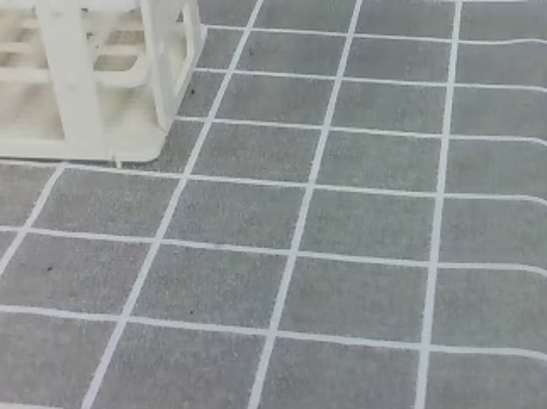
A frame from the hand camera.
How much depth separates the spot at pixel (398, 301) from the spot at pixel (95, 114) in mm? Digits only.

50

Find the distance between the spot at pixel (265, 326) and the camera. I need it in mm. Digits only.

314

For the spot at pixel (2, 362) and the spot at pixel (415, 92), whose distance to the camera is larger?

spot at pixel (415, 92)

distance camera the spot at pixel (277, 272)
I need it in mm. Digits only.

334

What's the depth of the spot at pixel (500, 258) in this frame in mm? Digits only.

334

